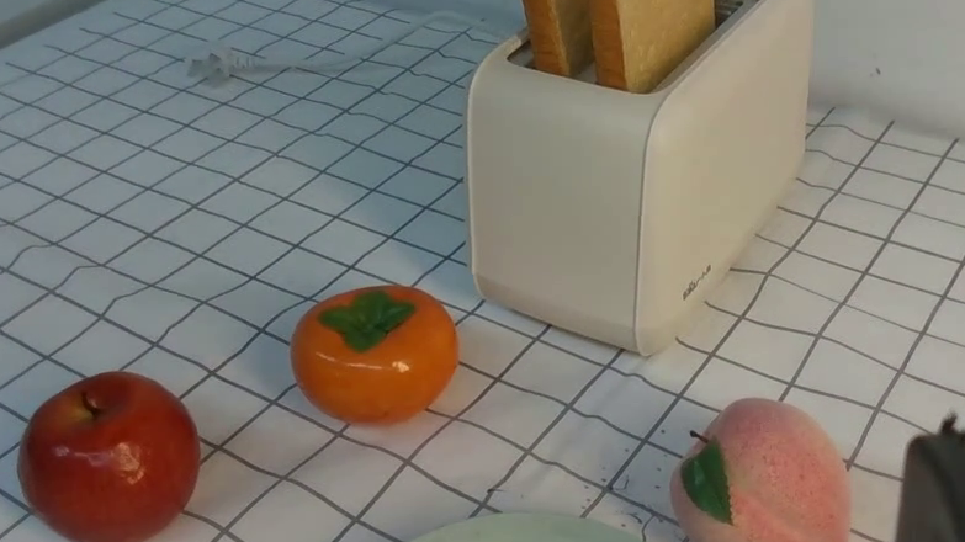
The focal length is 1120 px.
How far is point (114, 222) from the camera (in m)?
0.78
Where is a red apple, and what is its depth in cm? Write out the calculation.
Location: (110, 445)
Opposite edges: (69, 386), (150, 536)
Apparent span = √((150 − 69)² + (536 − 386)²) = 170 px
Physical span ≈ 8.0 cm
Depth = focal length × physical span / apparent span = 1120 × 8.0 / 170 = 52.7 cm
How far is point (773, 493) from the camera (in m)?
0.47
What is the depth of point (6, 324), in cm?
69.1
